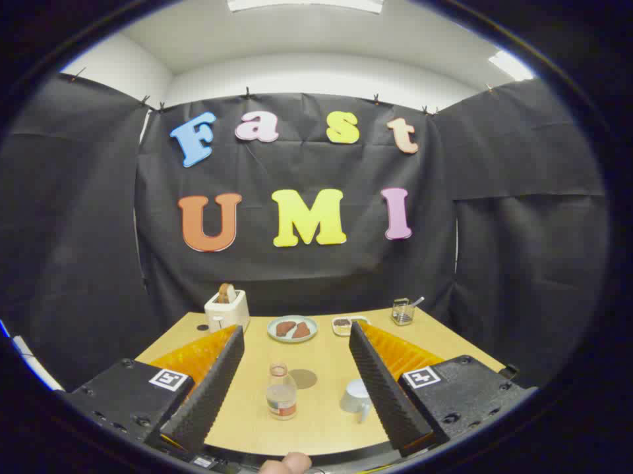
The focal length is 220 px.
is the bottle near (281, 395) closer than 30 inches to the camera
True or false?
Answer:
True.
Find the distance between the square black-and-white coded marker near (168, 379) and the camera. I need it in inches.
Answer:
The depth at the square black-and-white coded marker near (168, 379) is 2.0 inches.
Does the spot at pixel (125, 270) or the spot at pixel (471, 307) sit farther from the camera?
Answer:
For the spot at pixel (125, 270) versus the spot at pixel (471, 307), the deeper object is the spot at pixel (471, 307).
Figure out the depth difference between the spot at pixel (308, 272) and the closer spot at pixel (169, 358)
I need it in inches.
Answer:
The additional distance from the camera to the spot at pixel (308, 272), beyond the spot at pixel (169, 358), is 35.5 inches.
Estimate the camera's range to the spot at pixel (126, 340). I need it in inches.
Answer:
In camera coordinates, the spot at pixel (126, 340) has a depth of 22.5 inches.
